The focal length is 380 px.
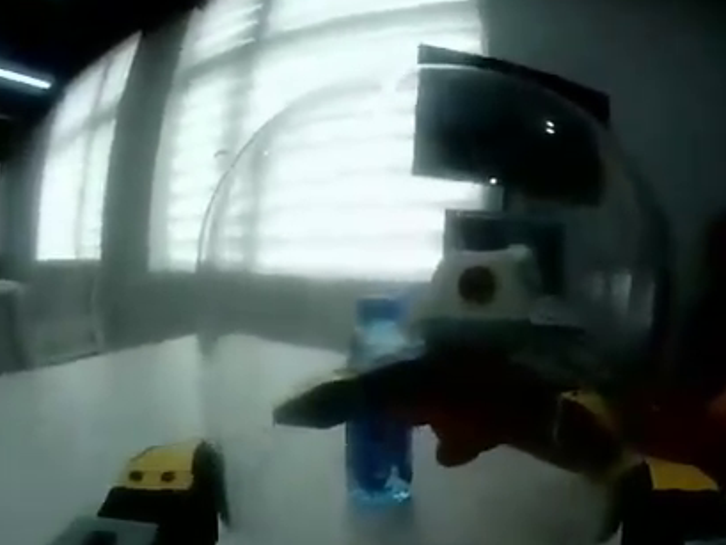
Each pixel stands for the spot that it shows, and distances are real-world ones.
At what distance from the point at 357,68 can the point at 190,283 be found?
131.2 cm

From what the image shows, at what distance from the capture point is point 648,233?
0.964 m

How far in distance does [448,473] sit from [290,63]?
180.3cm

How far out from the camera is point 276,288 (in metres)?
1.600

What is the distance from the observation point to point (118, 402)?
0.536 m

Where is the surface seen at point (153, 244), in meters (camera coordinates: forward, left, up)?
(1.965, 1.246, 0.177)

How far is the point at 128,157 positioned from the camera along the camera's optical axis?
213.0cm

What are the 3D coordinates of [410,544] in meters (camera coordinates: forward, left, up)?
(0.263, -0.032, -0.236)

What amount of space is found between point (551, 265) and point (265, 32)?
1.823 m

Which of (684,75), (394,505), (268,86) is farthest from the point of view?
(268,86)

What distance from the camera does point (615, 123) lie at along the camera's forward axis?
3.344ft

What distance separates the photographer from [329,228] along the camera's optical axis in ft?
4.916

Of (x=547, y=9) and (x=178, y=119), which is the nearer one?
(x=547, y=9)

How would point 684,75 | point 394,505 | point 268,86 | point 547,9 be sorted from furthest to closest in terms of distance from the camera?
1. point 268,86
2. point 547,9
3. point 684,75
4. point 394,505

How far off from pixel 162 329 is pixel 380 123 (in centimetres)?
158.8

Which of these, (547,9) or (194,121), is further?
(194,121)

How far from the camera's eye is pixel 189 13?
2.002m

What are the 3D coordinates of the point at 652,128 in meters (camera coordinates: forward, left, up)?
(0.954, -0.982, 0.533)

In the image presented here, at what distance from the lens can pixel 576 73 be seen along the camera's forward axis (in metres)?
1.075

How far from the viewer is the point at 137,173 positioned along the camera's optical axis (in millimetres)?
2070

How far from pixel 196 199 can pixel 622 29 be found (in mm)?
2125

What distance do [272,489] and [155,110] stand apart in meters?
2.488

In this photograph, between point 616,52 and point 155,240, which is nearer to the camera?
point 616,52
